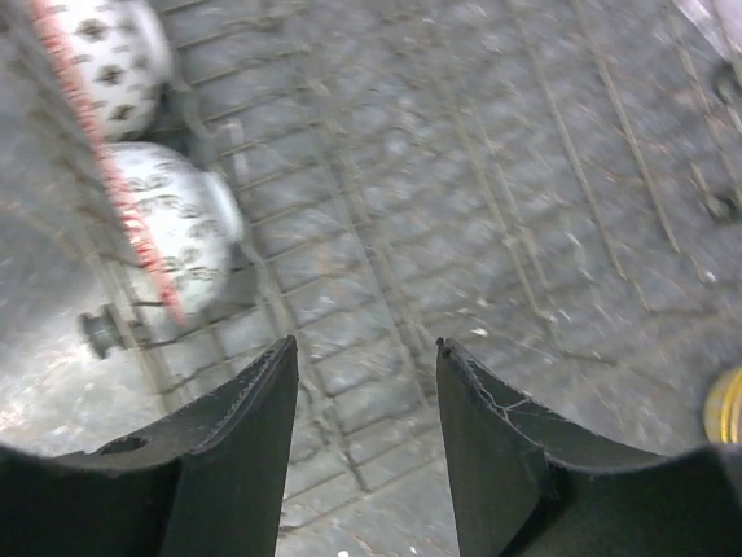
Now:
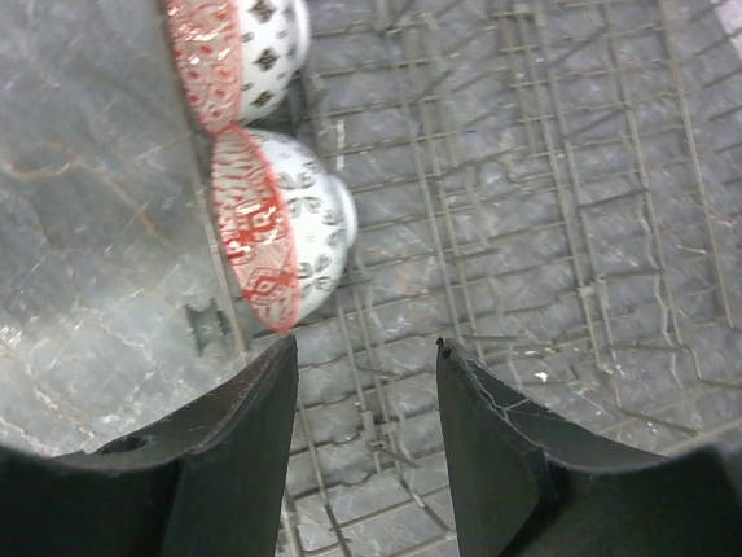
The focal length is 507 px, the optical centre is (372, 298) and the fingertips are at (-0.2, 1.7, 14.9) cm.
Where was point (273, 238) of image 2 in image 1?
[137, 239]
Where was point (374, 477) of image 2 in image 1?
[320, 453]
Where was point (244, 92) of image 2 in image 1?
[98, 110]
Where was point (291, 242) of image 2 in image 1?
[150, 239]
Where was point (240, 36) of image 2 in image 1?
[71, 60]
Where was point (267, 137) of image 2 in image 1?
[121, 148]
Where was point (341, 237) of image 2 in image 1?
[210, 228]
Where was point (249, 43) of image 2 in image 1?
[84, 64]
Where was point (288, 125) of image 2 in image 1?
[182, 132]
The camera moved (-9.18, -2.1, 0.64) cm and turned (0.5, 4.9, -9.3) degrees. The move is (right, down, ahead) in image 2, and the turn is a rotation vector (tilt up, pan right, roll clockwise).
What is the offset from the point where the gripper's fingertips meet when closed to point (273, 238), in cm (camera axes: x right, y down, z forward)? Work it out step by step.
In image 1: (137, 239)
Lens distortion: small
Corrected for the turn = (137, 239) rotated by (-0.5, -4.9, 9.3) degrees = (96, 199)
Parallax in x = 96 - 273 = -177 px
Pixels from centre = 96 - 372 = -276 px
Depth = (focal length * move right - pixels from centre * move ahead) / parallax = (507 * (-9.18) - (-276) * 0.64) / (-177) = (-4654.26 - (-176.64)) / (-177) = -4477.62 / (-177) = 25.3 cm
Right of the camera = (x - centre x) * depth / focal length = (273 - 372) * 25.3 / 507 = -4.9 cm
Down from the camera = (y - centre y) * depth / focal length = (238 - 298) * 25.3 / 507 = -3.0 cm
From the fingertips = (right, down, depth) - fingertips = (-4.9, -3.0, 25.3) - (-0.2, 1.7, 14.9) = (-4.7, -4.7, 10.4) cm
Between the fingers? no
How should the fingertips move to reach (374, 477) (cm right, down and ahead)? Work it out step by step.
In image 1: (320, 453)
Lens distortion: small
Corrected for the turn = (320, 453) rotated by (-0.5, -4.9, 9.3) degrees = (250, 446)
Parallax in x = 250 - 374 = -124 px
Pixels from centre = 250 - 372 = -122 px
Depth = (focal length * move right - pixels from centre * move ahead) / parallax = (507 * (-9.18) - (-122) * 0.64) / (-124) = (-4654.26 - (-78.08)) / (-124) = -4576.18 / (-124) = 36.9 cm
Right of the camera = (x - centre x) * depth / focal length = (374 - 372) * 36.9 / 507 = 0.1 cm
Down from the camera = (y - centre y) * depth / focal length = (477 - 298) * 36.9 / 507 = 13.0 cm
From the fingertips = (right, down, depth) - fingertips = (0.1, 13.0, 36.9) - (-0.2, 1.7, 14.9) = (0.3, 11.3, 22.0) cm
Between the fingers? no
